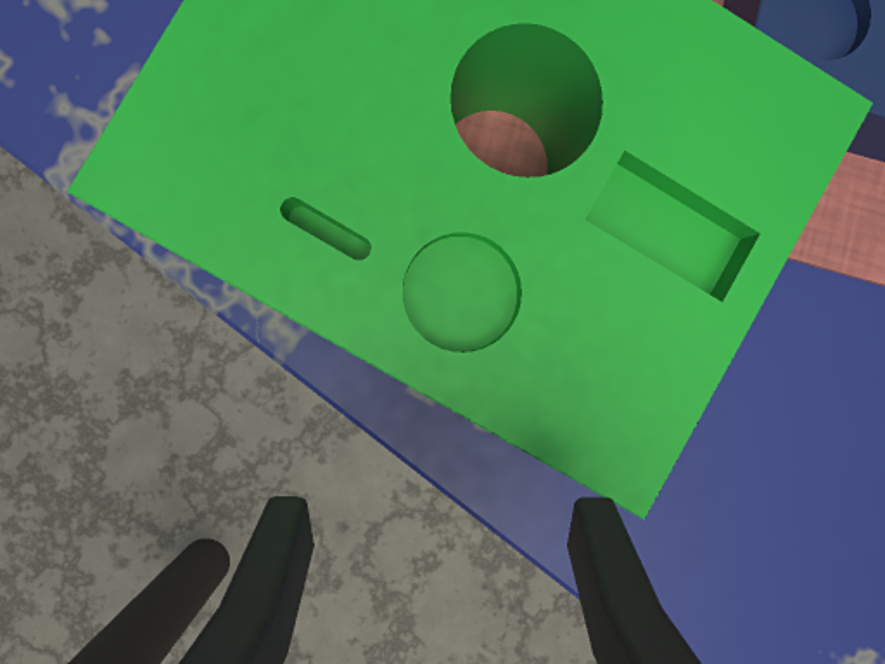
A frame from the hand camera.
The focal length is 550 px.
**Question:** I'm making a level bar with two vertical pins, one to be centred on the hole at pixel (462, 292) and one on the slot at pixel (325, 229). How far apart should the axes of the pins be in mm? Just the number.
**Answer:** 38

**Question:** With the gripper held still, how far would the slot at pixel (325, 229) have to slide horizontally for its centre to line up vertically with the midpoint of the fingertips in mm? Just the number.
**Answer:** 70

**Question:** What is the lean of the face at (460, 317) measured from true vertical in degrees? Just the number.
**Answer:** 90

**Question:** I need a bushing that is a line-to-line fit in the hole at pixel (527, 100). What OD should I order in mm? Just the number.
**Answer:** 40

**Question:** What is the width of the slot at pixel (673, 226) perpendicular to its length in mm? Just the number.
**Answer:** 21

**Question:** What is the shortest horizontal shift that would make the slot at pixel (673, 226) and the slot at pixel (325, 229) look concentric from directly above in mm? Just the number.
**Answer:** 90

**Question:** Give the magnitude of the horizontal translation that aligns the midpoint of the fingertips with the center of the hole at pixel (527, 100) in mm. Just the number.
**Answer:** 102

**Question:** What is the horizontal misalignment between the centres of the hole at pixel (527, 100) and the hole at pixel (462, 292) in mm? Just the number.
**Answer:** 52

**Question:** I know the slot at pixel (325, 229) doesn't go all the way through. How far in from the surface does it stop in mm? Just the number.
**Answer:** 10

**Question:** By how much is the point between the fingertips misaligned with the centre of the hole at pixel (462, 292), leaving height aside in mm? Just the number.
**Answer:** 50

